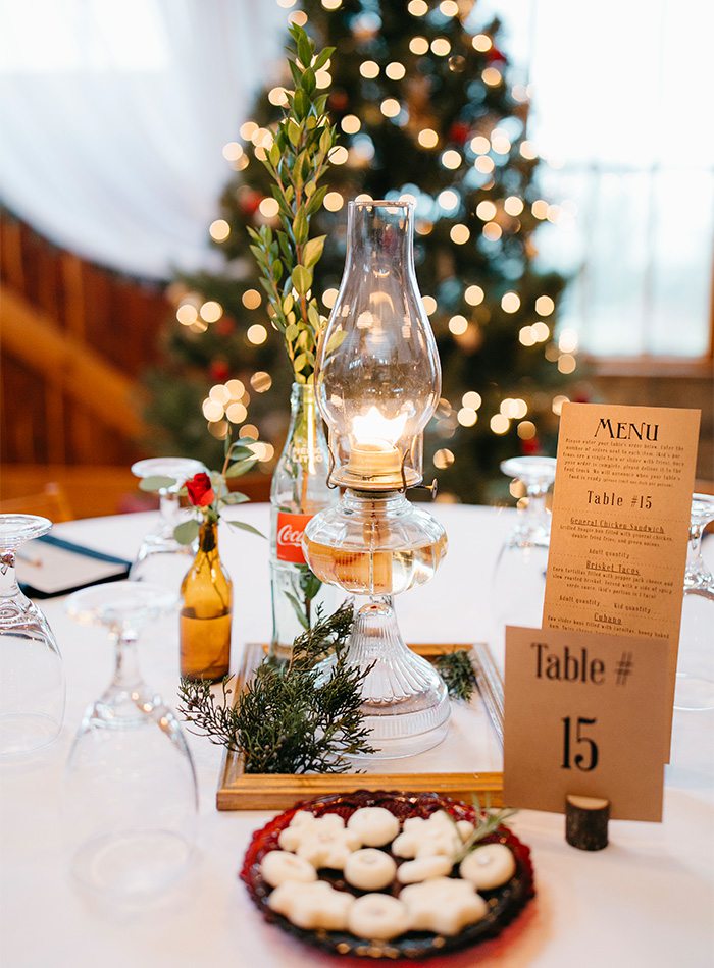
The real width of the kraft paper menu card near (622, 522) is roughly 106 millimetres.
Comparing the upside down wine glass near (129, 762) with the oil lamp, the object at greater depth is the oil lamp.
The actual length of the red decorative plate is close to 192 millimetres.
Between the red decorative plate and the kraft paper menu card near (622, 522), the lens is nearest to the red decorative plate.
The real-world length of the oil lamp comes to approximately 458 millimetres.
The wooden square tray has a depth from the camera of 1108 millimetres.
